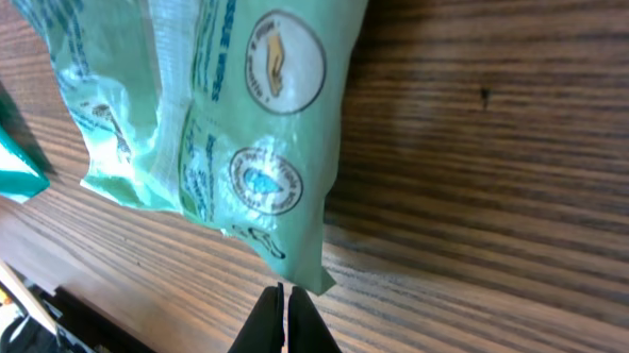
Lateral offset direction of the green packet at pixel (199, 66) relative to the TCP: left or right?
left
